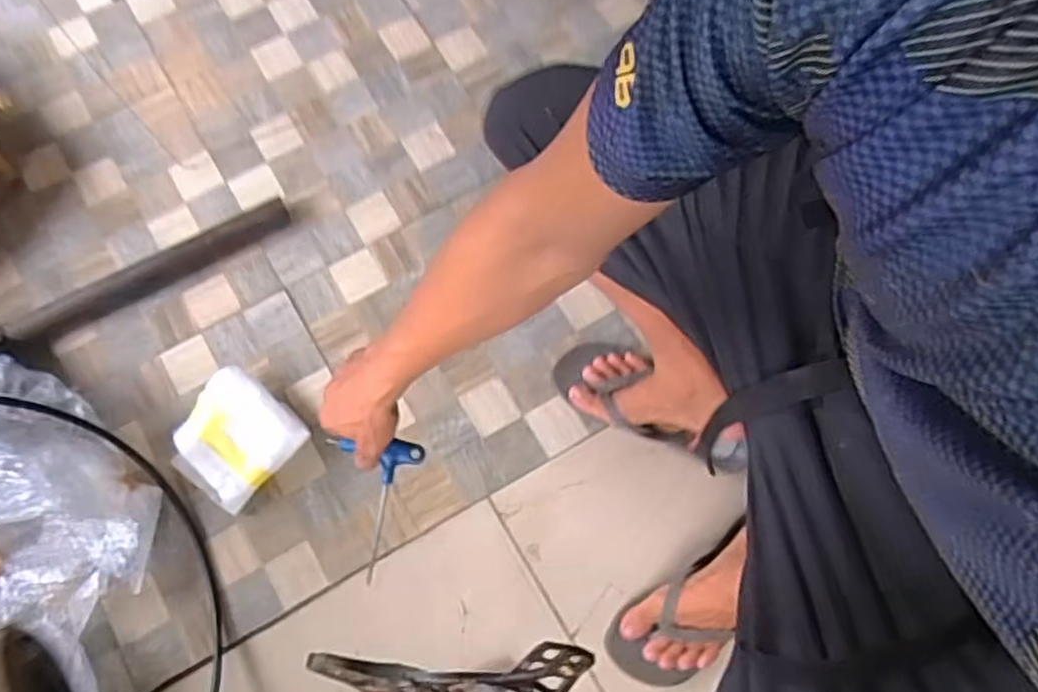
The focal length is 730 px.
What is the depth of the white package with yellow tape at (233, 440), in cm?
97.5
